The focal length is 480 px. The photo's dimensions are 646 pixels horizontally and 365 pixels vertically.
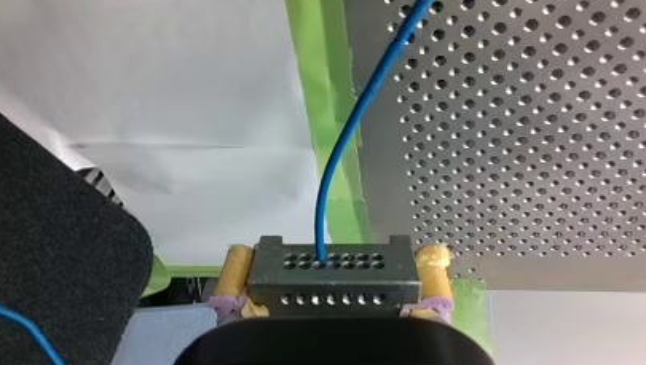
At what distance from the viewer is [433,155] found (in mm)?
414

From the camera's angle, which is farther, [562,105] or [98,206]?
[98,206]

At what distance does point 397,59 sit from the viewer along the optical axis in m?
0.35

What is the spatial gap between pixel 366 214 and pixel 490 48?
204 mm

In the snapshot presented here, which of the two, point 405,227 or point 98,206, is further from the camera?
point 98,206

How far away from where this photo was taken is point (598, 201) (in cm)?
41.9

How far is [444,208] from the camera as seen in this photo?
459mm

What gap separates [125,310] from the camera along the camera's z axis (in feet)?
1.83

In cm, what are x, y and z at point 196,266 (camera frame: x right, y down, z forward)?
(-16.1, 10.8, 61.5)

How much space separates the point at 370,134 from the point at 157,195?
0.27m

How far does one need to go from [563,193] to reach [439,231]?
0.391ft

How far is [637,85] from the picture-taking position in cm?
33.7

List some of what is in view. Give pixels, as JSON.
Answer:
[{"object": "connector", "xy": [332, 286]}]

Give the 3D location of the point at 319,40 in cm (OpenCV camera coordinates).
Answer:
(-0.2, -10.3, 35.3)

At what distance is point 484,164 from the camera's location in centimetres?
41.0

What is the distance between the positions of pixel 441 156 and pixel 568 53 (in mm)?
125

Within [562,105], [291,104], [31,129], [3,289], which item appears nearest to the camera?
[562,105]

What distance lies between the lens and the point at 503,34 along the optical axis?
1.071 feet
